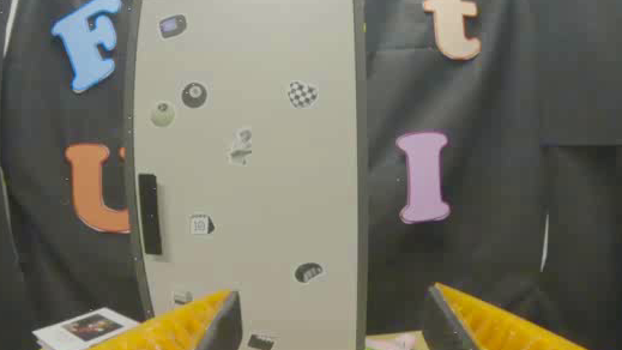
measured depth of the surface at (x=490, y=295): 1150 millimetres
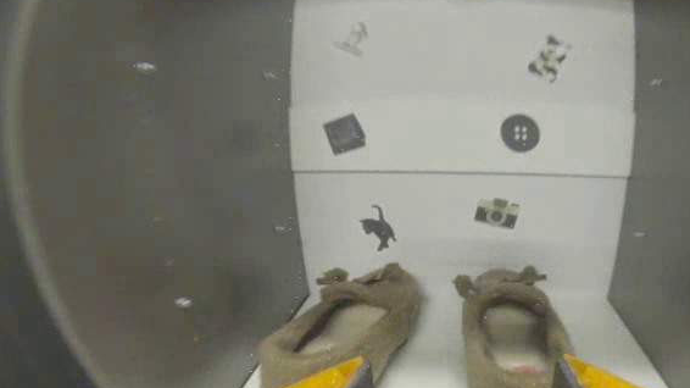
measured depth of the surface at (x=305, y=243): 423 millimetres
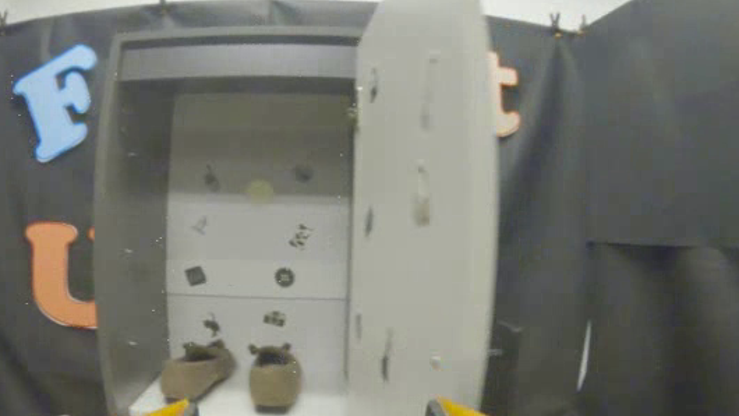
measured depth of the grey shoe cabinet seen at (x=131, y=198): 630 millimetres
